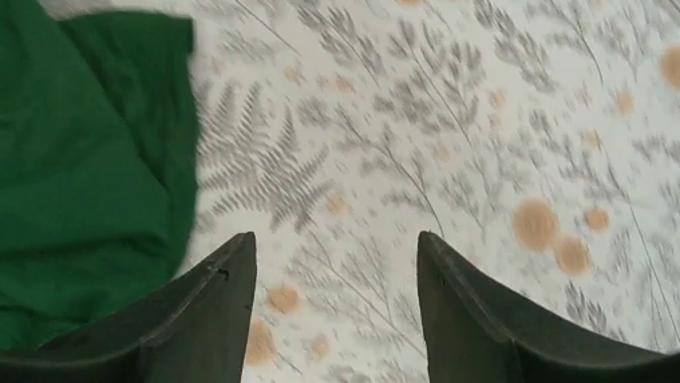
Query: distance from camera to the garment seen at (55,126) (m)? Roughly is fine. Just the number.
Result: 0.35
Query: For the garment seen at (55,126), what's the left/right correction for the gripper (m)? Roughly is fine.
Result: left: 0.19
